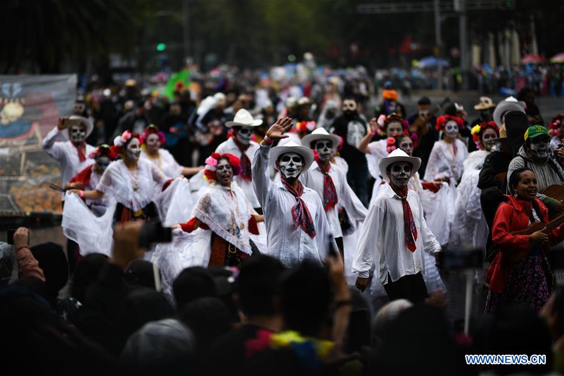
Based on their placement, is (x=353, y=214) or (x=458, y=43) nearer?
(x=353, y=214)

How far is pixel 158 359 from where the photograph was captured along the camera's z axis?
460cm

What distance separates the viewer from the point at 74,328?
17.4 ft

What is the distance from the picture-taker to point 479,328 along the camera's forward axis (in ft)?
16.1

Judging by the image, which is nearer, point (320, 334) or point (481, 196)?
point (320, 334)

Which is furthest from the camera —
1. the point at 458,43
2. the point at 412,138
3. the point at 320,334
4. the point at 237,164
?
the point at 458,43

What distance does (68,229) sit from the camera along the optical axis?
10977 mm

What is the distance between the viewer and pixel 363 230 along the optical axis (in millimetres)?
8273

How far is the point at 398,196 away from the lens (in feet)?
27.4

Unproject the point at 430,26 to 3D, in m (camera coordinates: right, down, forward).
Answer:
(10.10, -11.04, 66.12)

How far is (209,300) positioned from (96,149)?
6.94 m

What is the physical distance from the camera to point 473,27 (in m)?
51.3

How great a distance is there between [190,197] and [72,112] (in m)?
6.92

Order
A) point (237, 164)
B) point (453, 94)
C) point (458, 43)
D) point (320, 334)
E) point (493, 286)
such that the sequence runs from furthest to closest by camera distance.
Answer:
point (458, 43) > point (453, 94) > point (237, 164) > point (493, 286) > point (320, 334)

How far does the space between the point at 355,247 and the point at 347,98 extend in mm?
4974

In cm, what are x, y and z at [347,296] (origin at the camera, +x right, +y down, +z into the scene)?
(34, 55, 496)

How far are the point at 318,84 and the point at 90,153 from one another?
35311 mm

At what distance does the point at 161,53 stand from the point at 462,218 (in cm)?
6737

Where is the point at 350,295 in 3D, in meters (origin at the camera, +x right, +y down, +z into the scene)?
(0.36, 0.57, 5.15)

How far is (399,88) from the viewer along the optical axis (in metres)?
55.7

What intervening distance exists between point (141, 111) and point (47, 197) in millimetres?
3934

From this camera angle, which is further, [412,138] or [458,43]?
[458,43]

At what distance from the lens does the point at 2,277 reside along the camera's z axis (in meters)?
6.56
